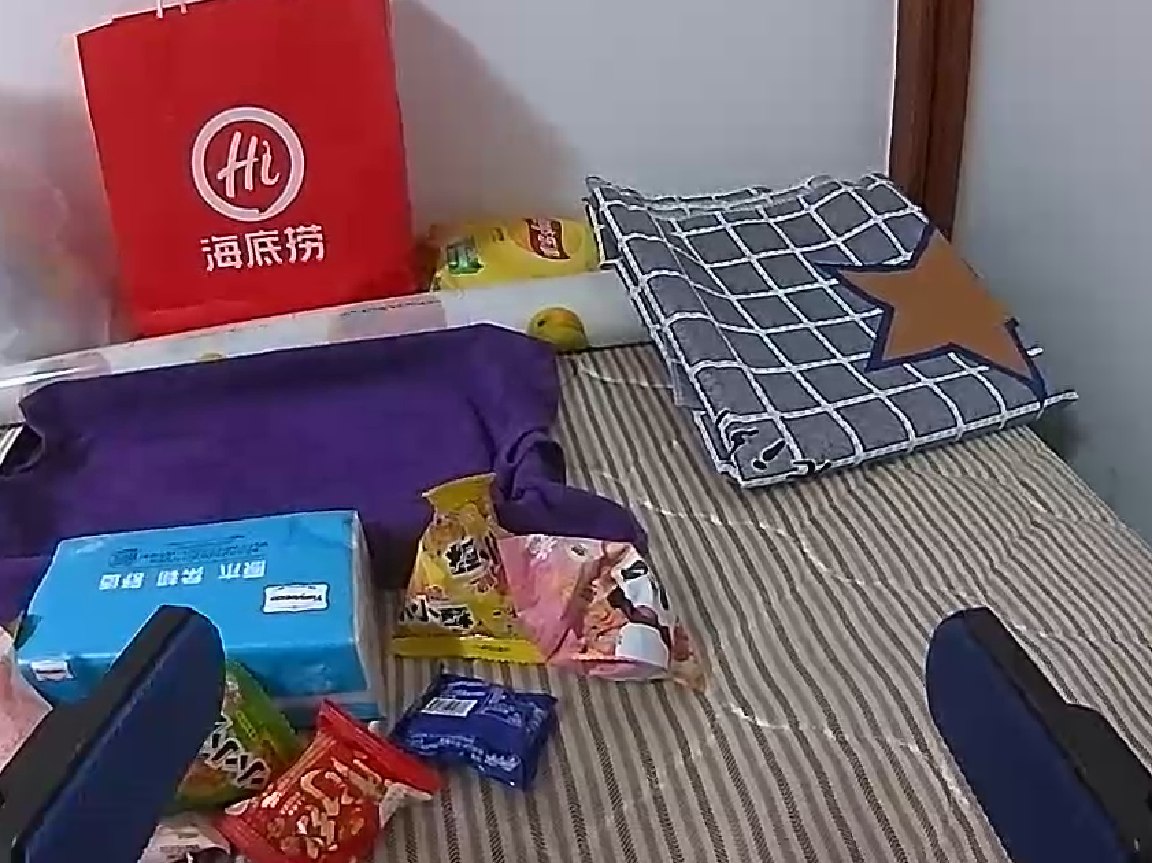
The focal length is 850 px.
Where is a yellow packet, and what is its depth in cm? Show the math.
Pixel: (458, 611)
Opposite edges: (465, 477), (465, 658)
Apparent span = 658 - 477 = 181 px
True span ~ 8.1 cm
Depth = focal length * true span / apparent span = 850 * 8.1 / 181 = 38.0 cm
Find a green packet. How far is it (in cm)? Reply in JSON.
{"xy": [252, 741], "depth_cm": 28.0}
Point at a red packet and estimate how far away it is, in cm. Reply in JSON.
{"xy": [314, 822], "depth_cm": 26.1}
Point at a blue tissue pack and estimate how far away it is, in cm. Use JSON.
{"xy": [284, 586], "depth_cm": 32.0}
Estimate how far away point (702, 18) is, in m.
0.67
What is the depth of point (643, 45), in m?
0.68
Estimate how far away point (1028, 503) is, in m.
0.44
